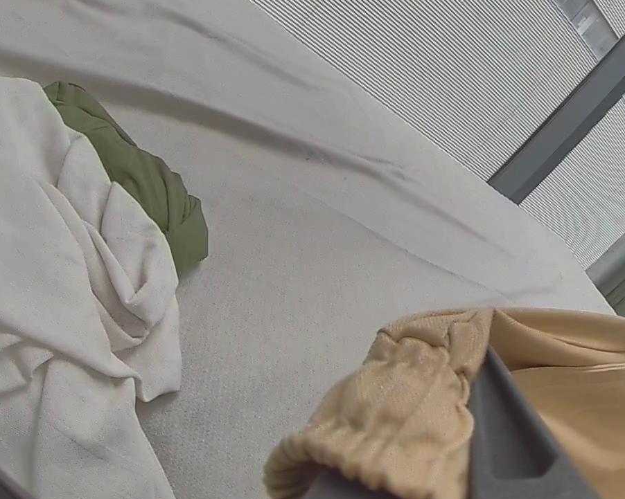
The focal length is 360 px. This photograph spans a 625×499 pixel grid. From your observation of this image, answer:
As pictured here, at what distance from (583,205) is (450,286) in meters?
1.30

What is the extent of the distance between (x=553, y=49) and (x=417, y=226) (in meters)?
1.04

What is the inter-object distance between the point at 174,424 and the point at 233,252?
0.447ft

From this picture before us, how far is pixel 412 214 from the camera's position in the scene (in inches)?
21.10

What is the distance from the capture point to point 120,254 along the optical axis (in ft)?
0.63

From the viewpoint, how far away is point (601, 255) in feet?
4.66

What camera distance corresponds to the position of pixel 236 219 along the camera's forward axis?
31.9 cm

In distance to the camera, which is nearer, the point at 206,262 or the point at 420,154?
the point at 206,262

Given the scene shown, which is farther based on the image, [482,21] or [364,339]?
[482,21]

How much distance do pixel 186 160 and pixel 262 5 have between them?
0.88 metres

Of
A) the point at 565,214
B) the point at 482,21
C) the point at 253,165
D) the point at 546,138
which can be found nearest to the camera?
the point at 253,165

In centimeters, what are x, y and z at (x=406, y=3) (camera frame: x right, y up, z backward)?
(24.9, 75.0, -91.0)

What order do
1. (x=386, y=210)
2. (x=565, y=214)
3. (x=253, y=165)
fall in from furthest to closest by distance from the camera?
1. (x=565, y=214)
2. (x=386, y=210)
3. (x=253, y=165)

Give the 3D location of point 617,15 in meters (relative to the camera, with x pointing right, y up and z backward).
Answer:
(1.094, 0.844, -0.804)

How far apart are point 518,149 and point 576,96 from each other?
0.32m

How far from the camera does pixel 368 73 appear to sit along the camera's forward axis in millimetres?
1060

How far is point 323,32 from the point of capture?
3.231 ft

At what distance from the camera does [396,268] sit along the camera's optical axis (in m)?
0.41

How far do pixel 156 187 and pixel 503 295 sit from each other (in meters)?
0.50

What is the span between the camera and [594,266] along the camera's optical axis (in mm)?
1412

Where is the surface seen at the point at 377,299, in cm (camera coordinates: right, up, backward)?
(6.1, -5.0, -35.5)

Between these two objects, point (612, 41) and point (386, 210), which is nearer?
point (386, 210)

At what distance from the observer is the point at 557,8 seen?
32.97 inches
